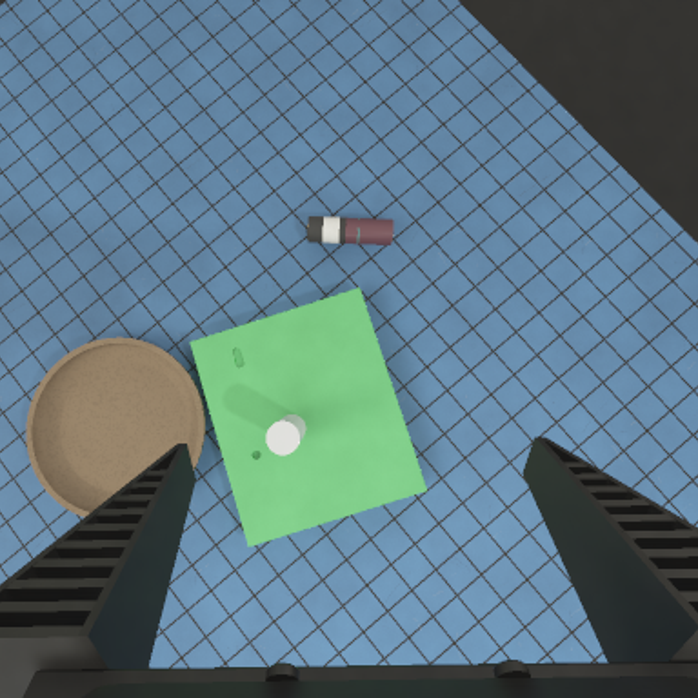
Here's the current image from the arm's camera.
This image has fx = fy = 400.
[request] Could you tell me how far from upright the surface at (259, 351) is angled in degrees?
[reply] 90°
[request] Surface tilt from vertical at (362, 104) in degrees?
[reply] 90°
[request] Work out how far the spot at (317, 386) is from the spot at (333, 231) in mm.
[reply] 126 millimeters
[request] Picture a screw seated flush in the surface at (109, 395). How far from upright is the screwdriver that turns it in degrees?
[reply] 0°
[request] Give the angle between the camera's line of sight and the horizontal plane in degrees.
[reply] 84°
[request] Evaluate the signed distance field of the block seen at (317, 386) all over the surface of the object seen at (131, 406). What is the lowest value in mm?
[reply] 5 millimeters
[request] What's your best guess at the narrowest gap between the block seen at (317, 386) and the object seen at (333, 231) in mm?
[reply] 40 millimeters
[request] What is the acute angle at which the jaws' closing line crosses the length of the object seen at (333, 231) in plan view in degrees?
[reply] 4°
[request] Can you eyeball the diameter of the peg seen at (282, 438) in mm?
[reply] 22 millimeters
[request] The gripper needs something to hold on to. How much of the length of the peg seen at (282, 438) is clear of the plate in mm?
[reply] 58 millimeters
